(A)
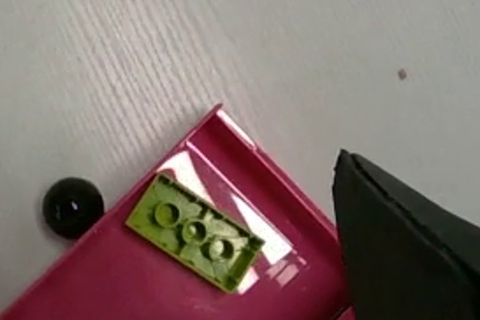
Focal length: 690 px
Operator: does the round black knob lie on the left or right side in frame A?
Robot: left
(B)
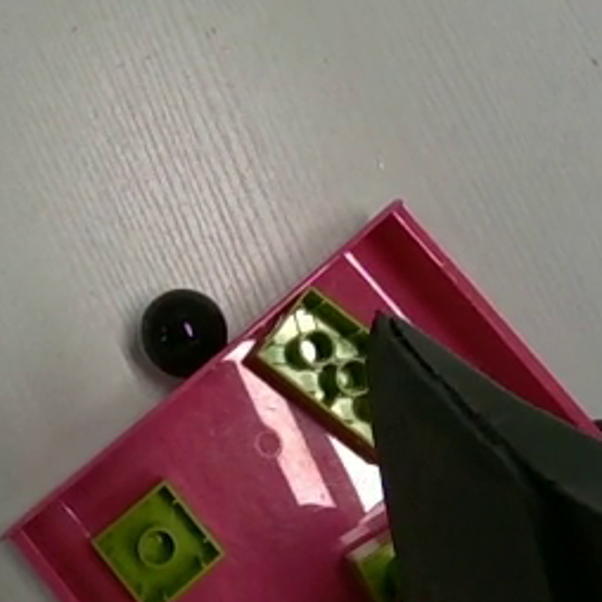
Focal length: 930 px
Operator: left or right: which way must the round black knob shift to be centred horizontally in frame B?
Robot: right
